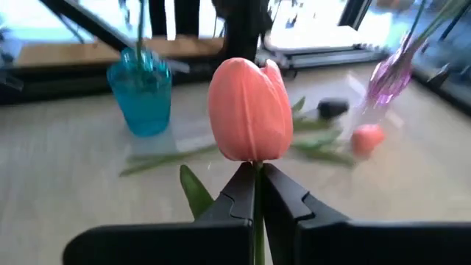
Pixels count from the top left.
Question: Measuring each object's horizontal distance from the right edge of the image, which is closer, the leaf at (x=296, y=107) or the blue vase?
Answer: The leaf

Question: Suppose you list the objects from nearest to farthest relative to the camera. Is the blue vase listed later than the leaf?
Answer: No

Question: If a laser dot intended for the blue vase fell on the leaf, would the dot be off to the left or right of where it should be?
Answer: Right

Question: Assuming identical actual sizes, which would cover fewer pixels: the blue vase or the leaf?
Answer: The leaf

